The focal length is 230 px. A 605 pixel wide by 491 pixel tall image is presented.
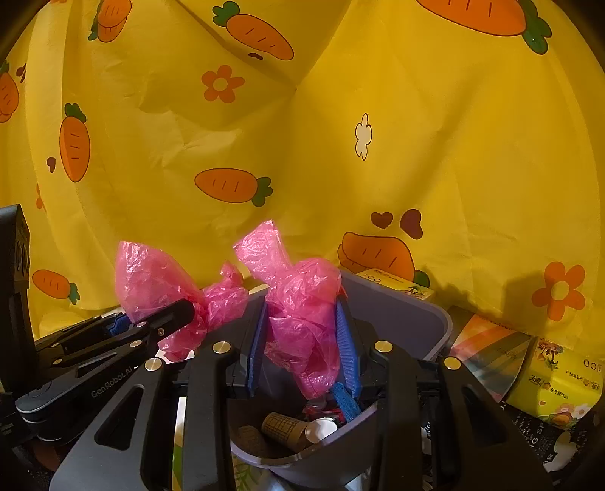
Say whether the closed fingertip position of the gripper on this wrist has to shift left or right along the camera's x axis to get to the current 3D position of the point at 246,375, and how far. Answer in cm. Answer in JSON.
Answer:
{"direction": "left", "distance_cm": 1.9}

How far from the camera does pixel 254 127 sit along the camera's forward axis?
43.7 cm

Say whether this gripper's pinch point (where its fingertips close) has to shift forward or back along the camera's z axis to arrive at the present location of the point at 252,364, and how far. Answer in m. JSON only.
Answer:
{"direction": "back", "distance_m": 0.058}

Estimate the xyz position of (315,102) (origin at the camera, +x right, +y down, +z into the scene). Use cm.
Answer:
(2.9, -27.8, 38.8)

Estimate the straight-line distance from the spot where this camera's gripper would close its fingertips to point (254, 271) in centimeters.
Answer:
4.9

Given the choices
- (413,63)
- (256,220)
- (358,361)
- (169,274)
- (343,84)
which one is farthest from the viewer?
(256,220)

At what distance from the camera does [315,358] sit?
111 mm

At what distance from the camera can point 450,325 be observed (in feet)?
0.598

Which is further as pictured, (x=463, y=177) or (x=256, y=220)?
(x=256, y=220)

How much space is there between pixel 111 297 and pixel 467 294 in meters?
0.707

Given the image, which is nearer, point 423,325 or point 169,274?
point 169,274

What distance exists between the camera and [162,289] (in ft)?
0.466

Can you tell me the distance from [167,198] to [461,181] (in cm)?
52.5

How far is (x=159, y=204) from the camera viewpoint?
1.386 ft

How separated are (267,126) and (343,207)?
236mm

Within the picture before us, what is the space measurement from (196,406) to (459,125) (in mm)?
318

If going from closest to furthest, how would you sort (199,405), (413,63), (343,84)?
(199,405) → (413,63) → (343,84)

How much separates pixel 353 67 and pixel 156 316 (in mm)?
395

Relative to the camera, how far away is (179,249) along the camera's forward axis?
450 millimetres

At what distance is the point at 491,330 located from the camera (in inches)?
8.91

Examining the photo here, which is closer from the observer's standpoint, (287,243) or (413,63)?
(413,63)

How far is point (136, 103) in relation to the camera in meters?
0.346

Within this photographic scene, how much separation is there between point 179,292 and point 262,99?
42.2 cm

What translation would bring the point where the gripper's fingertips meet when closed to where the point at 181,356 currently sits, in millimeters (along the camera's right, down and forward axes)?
(-93, 48, 20)

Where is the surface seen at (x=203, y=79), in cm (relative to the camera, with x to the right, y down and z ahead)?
(-19.0, -32.7, 33.9)

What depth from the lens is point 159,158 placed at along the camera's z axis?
0.410 meters

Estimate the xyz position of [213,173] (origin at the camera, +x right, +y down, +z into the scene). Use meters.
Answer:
(-0.185, -0.157, 0.453)
